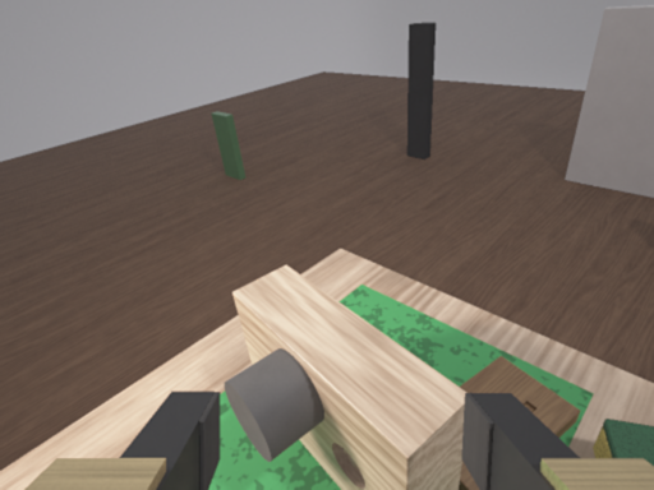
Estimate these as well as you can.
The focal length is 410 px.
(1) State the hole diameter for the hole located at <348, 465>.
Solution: 2.9 centimeters
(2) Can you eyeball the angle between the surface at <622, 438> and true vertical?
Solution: 90°
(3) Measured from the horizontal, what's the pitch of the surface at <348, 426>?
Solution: 90°
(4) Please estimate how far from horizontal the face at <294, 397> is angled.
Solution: 47°
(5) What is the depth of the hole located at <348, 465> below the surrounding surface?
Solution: 0.7 centimeters
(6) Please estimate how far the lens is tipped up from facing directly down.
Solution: 58°
